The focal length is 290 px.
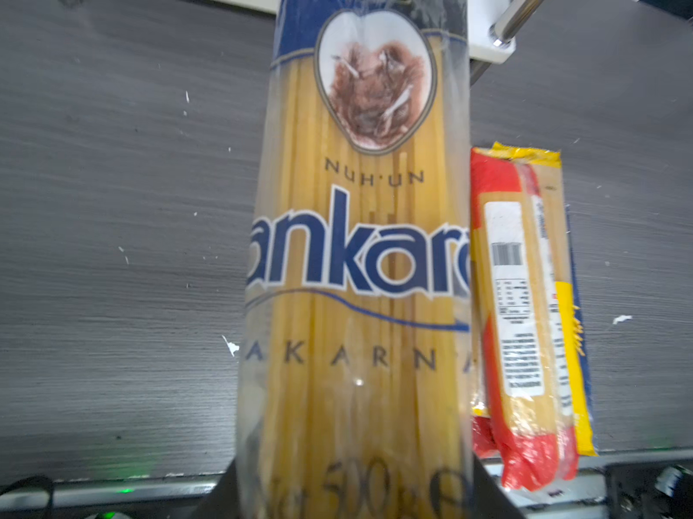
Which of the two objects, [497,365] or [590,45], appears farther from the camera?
[590,45]

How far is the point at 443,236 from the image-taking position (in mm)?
68

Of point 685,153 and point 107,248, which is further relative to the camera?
point 685,153

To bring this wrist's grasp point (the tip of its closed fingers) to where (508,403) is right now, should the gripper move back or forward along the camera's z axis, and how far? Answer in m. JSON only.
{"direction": "forward", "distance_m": 0.147}

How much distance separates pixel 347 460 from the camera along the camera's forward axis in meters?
0.058

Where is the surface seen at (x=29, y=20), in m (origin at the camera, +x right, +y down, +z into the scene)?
(-0.304, -0.215, 0.276)

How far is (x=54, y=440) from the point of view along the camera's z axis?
0.235 m

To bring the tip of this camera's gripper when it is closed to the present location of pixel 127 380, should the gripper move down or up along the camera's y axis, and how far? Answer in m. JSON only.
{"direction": "down", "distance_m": 0.049}

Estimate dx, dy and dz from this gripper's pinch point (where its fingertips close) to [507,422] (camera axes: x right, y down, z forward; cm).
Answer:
(13.1, 7.9, 14.6)

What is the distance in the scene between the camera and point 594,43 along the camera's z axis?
19.37 inches

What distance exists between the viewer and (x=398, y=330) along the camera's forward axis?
0.208 ft

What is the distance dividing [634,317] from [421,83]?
0.527 m

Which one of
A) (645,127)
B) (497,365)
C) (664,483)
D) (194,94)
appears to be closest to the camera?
(497,365)

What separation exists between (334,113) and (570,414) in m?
0.320

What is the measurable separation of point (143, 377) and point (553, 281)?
0.387 m

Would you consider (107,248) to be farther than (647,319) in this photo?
No

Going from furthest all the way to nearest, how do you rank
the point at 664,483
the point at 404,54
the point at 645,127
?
the point at 645,127 > the point at 664,483 > the point at 404,54

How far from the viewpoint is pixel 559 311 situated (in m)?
0.303

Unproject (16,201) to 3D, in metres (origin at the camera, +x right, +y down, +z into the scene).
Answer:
(-0.283, -0.047, 0.251)

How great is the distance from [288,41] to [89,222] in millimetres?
282

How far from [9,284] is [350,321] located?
0.329 meters

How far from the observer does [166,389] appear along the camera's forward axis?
25.9 centimetres

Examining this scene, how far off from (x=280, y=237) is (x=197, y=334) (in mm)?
246

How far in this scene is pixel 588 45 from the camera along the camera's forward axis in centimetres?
48.6

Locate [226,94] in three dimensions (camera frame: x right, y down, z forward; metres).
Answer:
(-0.131, -0.169, 0.313)

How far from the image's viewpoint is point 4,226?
24.7cm

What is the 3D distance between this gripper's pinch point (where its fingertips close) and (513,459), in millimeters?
223
